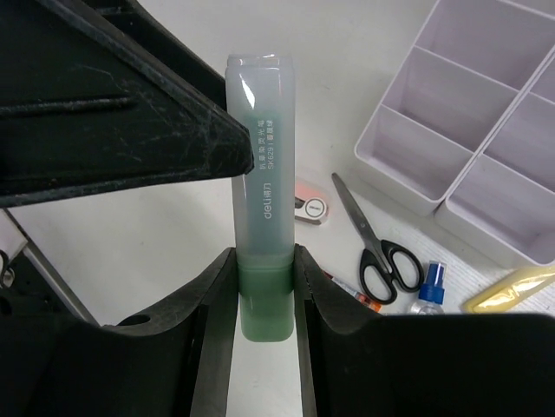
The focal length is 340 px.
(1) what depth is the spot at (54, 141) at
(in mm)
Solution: 91 millimeters
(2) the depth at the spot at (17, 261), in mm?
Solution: 497 millimeters
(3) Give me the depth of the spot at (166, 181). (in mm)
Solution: 100 millimeters
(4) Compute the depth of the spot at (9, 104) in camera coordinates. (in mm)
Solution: 84 millimeters
